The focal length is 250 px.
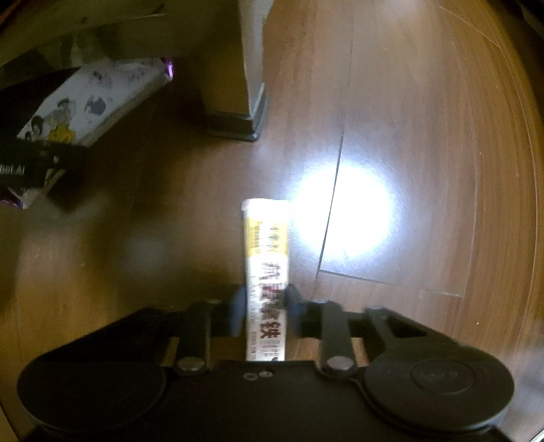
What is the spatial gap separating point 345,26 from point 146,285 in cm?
27.6

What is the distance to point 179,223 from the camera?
0.526 ft

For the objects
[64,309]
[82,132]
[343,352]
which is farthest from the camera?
[64,309]

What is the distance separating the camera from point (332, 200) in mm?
165

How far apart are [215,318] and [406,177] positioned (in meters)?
0.166

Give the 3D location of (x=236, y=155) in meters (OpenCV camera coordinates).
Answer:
(-0.021, -0.050, 0.162)

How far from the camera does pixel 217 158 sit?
0.161 metres

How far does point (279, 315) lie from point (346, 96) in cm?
16.2

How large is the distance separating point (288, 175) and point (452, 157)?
15.2cm

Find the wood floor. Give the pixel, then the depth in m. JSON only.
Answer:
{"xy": [425, 153], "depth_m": 0.171}

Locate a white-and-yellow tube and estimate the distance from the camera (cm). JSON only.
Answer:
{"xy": [267, 269], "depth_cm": 13.3}

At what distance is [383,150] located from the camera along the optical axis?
0.169 metres

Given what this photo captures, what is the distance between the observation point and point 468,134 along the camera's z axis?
0.573ft

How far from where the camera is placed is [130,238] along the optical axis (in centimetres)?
15.8

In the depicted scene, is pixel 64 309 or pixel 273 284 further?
pixel 64 309

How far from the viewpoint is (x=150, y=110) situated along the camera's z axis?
0.158 metres

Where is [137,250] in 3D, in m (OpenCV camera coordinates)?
(-0.089, 0.013, 0.159)

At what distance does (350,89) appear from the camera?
16.8cm

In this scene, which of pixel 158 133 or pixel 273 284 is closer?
pixel 273 284
